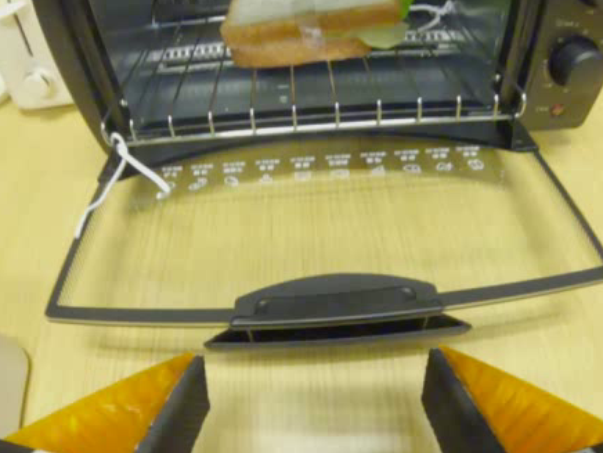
**Question:** Figure out whether the spot at (54, 144) or the door handle @ (334, 301) is nearer the camera.
A) the spot at (54, 144)
B) the door handle @ (334, 301)
**Answer:** B)

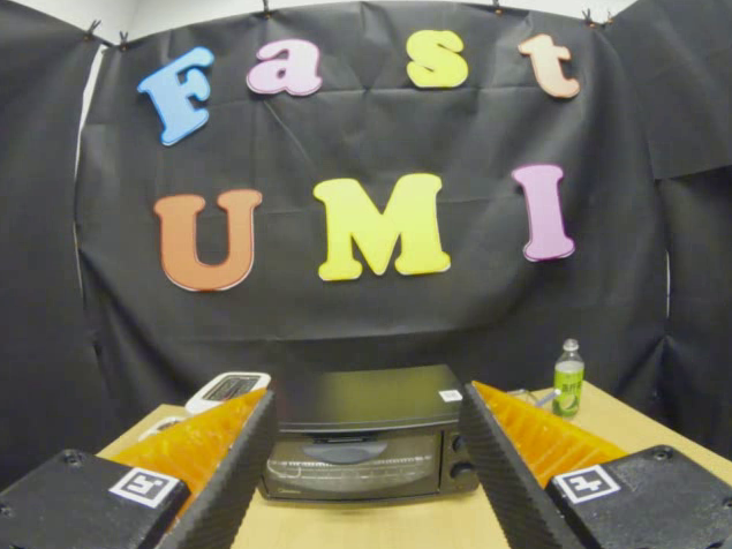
**Question:** Figure out whether the black toaster oven @ (370, 433) or the spot at (564, 363) is nearer the camera.
A) the black toaster oven @ (370, 433)
B) the spot at (564, 363)
**Answer:** A)

